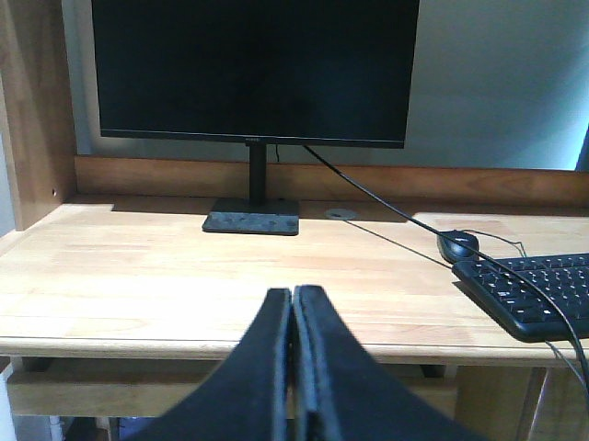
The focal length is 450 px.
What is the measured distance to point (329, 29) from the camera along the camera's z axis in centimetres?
78.3

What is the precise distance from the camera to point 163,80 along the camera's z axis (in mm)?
794

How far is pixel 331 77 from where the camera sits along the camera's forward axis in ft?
2.654

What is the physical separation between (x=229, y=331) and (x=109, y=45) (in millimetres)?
532

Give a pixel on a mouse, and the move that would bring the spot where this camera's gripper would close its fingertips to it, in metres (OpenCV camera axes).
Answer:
(456, 248), offset (0.268, 0.042, 0.634)

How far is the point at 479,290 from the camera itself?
622 millimetres

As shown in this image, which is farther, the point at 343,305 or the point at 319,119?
the point at 319,119

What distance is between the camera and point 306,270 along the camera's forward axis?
707 millimetres

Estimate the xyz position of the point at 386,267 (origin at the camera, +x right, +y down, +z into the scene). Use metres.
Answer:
(0.147, 0.101, 0.734)

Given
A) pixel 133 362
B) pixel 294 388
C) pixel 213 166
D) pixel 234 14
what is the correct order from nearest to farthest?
pixel 294 388 < pixel 133 362 < pixel 234 14 < pixel 213 166

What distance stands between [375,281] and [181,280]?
0.287m

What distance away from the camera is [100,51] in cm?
77.2

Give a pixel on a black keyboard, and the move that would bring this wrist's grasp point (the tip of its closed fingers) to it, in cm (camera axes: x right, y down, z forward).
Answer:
(534, 294), offset (31.3, 8.7, 47.9)

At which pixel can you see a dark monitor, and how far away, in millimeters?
[253,69], 798 millimeters

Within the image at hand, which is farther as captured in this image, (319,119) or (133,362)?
(319,119)

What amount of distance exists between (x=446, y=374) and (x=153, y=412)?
362 millimetres

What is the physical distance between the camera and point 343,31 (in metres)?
0.785

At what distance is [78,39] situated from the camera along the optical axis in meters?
0.935

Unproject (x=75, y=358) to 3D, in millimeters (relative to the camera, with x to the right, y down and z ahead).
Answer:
(-262, 185, 549)

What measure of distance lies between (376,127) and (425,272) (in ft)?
0.923
